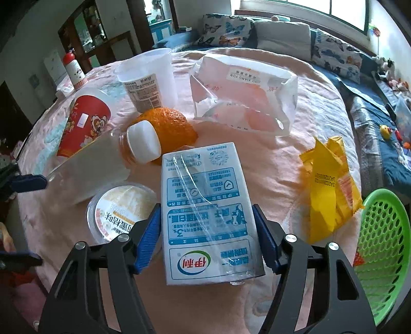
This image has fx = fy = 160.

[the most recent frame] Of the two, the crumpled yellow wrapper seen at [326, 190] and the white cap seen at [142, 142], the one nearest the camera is the crumpled yellow wrapper.
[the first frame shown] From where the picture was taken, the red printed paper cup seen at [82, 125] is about 17.0cm away.
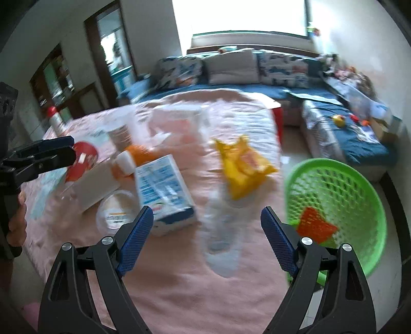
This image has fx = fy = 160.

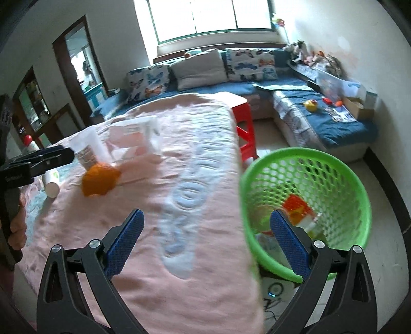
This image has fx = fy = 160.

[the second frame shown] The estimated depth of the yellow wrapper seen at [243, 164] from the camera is 22.4cm.
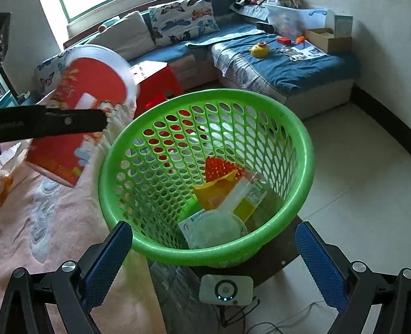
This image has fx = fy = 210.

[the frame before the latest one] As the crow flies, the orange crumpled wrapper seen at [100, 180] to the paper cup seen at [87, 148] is 8.8cm.
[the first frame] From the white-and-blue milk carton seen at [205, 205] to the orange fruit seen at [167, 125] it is 10.7cm.
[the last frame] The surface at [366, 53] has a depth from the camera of 81.8cm.
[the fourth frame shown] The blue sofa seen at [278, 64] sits 91.0cm from the camera.
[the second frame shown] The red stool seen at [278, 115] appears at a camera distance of 80.8cm.
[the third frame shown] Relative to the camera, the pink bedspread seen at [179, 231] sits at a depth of 19.3cm.
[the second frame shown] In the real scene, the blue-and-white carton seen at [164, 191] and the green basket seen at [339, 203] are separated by 40.4cm, point to point.
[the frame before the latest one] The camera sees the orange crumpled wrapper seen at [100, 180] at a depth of 25.7cm.
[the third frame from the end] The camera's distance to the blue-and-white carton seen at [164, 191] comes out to 19.4cm.
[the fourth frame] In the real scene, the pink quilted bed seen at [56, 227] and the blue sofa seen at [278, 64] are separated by 108.9cm, point to point.
